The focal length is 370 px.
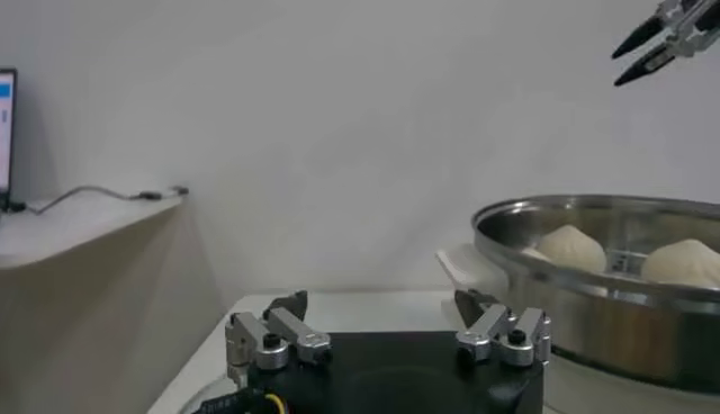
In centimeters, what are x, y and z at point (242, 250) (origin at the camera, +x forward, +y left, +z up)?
(73.4, 24.1, -7.9)

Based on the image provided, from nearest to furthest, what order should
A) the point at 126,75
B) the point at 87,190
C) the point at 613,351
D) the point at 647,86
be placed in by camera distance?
the point at 613,351, the point at 647,86, the point at 126,75, the point at 87,190

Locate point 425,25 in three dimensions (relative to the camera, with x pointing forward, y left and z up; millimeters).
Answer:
(621, -105, 313)

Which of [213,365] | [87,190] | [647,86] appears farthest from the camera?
[87,190]

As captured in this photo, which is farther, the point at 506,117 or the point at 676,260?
the point at 506,117

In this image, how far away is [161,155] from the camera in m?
0.700

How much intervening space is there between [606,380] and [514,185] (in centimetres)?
46.0

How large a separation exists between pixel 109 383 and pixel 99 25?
743 mm

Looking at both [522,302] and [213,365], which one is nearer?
[522,302]

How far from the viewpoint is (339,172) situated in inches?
27.08

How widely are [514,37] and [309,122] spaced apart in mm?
379

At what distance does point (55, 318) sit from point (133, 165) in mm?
395

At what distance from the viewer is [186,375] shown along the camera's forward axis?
513mm

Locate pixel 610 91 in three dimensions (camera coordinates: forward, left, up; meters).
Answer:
(0.627, -0.423, 0.203)

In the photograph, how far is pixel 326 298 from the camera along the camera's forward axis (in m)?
0.709

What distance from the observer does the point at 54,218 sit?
535mm

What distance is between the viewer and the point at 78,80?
2.225 ft

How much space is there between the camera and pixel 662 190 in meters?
0.663

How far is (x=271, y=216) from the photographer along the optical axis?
715 millimetres

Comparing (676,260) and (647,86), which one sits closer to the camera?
(676,260)

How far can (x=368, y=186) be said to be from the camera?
2.265ft

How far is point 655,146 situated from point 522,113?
24.3 centimetres

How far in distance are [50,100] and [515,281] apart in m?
0.857
